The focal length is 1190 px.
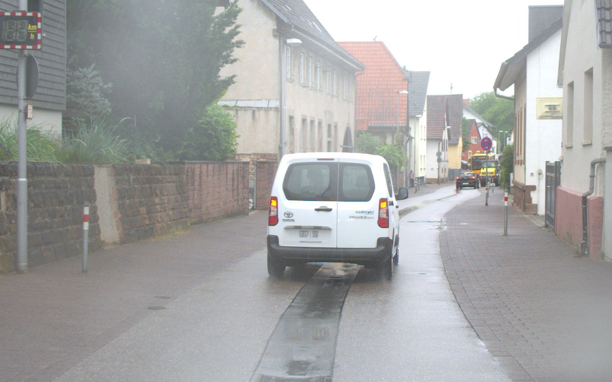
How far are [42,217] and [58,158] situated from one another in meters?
1.72

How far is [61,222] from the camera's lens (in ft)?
57.4

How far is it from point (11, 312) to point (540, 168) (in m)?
28.6

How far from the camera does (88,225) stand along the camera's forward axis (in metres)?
15.9

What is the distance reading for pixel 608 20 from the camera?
68.6 ft

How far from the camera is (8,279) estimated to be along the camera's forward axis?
14.7 m

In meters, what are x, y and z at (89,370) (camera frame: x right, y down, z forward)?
(-1.64, 1.35, 9.01)

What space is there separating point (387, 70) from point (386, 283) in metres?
63.6

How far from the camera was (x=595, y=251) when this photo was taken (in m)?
20.0

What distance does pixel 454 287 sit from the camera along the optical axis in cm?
1590

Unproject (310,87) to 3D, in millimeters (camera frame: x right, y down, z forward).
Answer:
(174, -4318, 49819)

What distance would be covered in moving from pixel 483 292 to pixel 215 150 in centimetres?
1627

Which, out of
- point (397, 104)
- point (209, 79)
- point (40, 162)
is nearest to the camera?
point (40, 162)

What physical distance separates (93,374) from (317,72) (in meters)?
43.2

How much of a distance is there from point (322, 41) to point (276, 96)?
6133mm

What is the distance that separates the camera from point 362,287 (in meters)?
16.0

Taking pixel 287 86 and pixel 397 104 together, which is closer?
pixel 287 86

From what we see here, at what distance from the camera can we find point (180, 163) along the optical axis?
26591mm

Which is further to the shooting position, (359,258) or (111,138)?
(111,138)

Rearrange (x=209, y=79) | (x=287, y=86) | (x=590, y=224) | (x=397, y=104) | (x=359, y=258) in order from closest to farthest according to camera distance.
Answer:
(x=359, y=258) < (x=590, y=224) < (x=209, y=79) < (x=287, y=86) < (x=397, y=104)

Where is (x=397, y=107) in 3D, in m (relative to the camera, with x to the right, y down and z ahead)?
(5.94, -5.34, 76.90)

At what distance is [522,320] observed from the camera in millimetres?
12492

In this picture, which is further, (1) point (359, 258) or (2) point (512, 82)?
(2) point (512, 82)
